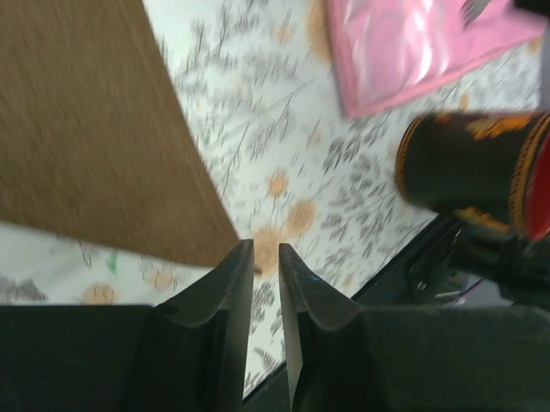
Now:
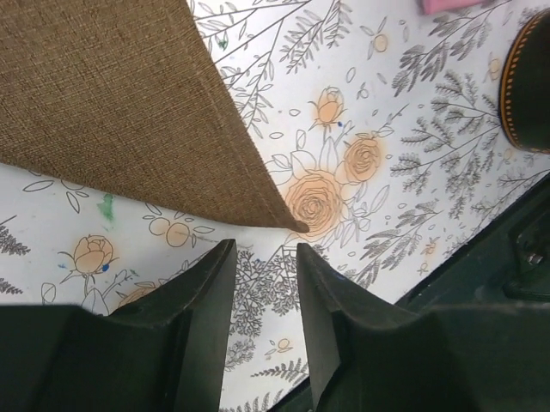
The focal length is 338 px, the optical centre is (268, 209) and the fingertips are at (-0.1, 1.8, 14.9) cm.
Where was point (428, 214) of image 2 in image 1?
[347, 255]
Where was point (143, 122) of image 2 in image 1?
[146, 196]
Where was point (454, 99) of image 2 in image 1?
[365, 172]
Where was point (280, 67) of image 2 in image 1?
[245, 155]
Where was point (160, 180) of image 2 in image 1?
[157, 240]
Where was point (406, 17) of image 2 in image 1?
[333, 119]
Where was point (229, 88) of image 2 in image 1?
[209, 171]
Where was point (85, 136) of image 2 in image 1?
[104, 208]
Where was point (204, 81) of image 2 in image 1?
[192, 167]
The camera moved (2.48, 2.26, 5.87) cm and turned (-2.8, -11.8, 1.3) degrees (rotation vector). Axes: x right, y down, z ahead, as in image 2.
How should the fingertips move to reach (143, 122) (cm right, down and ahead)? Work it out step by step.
In image 1: (146, 196)
Lens distortion: small
Without the rotation = (146, 196) rotated by (2.8, 11.8, -1.3) degrees = (220, 182)
Parallax in x = 220 - 143 = 77 px
Pixels from centre = 220 - 268 = -48 px
Depth = (focal length * move right - pixels from centre * move ahead) / parallax = (338 * 2.48 - (-48) * 5.87) / 77 = (838.24 - (-281.76)) / 77 = 1120 / 77 = 14.5 cm
Right of the camera = (x - centre x) * depth / focal length = (143 - 268) * 14.5 / 338 = -5.4 cm
Down from the camera = (y - centre y) * depth / focal length = (122 - 209) * 14.5 / 338 = -3.7 cm
From the fingertips = (right, down, depth) - fingertips = (-5.4, -3.7, 14.5) - (-0.1, 1.8, 14.9) = (-5.3, -5.5, -0.4) cm
Would the fingertips close on that exact spot? no
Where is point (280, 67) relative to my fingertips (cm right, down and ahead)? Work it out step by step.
In image 1: (245, 155)
Lens distortion: small
Without the rotation = (245, 155) rotated by (2.8, 11.8, -1.3) degrees = (314, 137)
Parallax in y = 137 - 67 = 70 px
Pixels from centre = 137 - 209 = -72 px
Depth = (focal length * move down - pixels from centre * move ahead) / parallax = (338 * 2.26 - (-72) * 5.87) / 70 = (763.88 - (-422.64)) / 70 = 1186.52 / 70 = 17.0 cm
Right of the camera = (x - centre x) * depth / focal length = (280 - 268) * 17.0 / 338 = 0.6 cm
Down from the camera = (y - centre y) * depth / focal length = (67 - 209) * 17.0 / 338 = -7.1 cm
From the fingertips = (right, down, depth) - fingertips = (0.6, -7.1, 17.0) - (-0.1, 1.8, 14.9) = (0.7, -8.9, 2.1) cm
Would the fingertips close on that exact spot? no
